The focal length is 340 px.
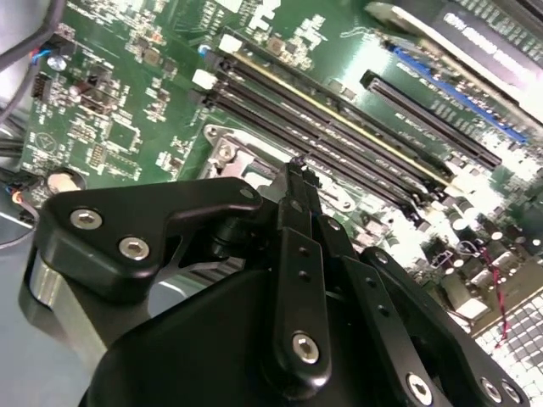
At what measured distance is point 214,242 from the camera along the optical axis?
0.354ft

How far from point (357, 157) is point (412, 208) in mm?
48

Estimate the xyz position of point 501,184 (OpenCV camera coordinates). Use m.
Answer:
(0.140, -0.010, 0.201)

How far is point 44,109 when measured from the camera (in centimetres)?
19.0

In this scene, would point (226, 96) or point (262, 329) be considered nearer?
point (262, 329)

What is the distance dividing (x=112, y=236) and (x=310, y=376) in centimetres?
4.9

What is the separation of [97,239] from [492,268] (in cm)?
22.5

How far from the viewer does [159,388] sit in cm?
5.4

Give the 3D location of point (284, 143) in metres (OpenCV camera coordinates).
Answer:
(0.008, -0.032, 0.190)

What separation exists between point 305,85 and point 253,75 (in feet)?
0.090

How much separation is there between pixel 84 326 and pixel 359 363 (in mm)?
59

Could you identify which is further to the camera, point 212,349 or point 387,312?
point 387,312

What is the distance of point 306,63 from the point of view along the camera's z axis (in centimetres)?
17.1

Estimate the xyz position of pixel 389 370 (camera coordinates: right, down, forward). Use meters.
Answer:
(0.024, 0.034, 0.067)

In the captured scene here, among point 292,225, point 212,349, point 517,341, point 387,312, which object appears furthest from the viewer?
point 517,341

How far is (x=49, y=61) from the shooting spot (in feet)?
0.568

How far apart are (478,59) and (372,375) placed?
0.097 metres

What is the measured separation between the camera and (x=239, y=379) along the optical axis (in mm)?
61

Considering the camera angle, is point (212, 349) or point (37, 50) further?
point (37, 50)

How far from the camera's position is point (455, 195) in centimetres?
18.8

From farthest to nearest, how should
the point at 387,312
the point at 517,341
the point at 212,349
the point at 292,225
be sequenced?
the point at 517,341 > the point at 292,225 > the point at 387,312 > the point at 212,349

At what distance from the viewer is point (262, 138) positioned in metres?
0.193

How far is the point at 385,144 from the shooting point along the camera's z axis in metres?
0.157
